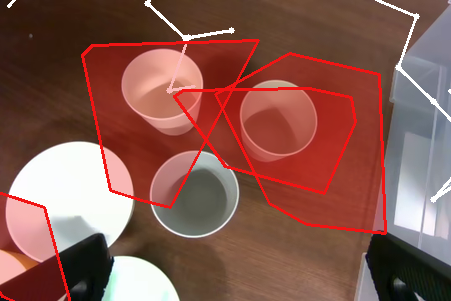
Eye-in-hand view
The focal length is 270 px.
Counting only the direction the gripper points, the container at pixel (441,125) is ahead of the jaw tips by 152 mm.
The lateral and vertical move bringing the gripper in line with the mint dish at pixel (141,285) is 110 mm to the left and 189 mm down.
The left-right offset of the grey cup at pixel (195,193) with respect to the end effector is 56 mm to the left.
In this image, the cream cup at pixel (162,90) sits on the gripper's left.
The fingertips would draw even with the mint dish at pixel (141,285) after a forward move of 129 mm.
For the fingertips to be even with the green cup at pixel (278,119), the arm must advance 254 mm.
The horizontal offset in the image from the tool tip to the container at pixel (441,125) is 175 mm to the right.
